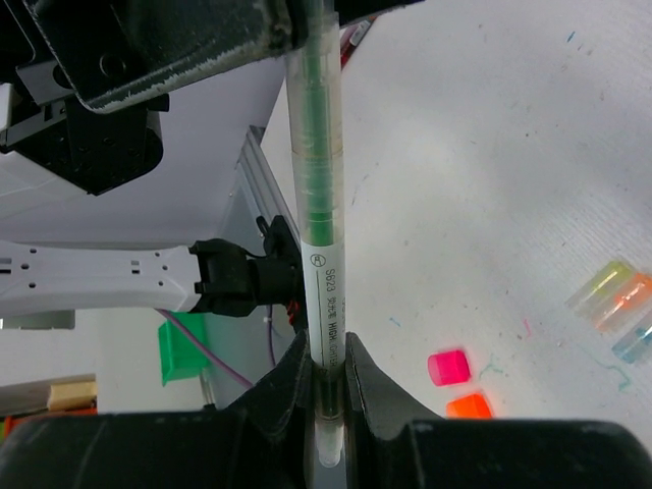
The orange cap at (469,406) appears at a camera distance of 12.3in.
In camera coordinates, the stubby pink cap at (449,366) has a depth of 12.9in.
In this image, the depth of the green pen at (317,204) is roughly 3.1in.
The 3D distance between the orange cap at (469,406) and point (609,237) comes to 6.3in.
